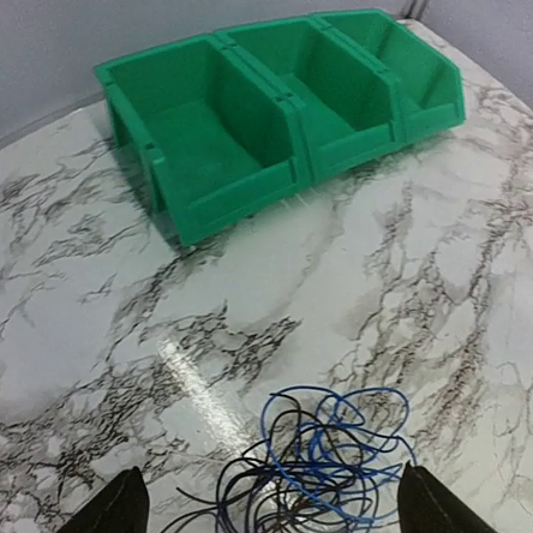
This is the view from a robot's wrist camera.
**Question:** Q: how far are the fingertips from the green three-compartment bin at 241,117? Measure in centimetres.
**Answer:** about 33.1 cm

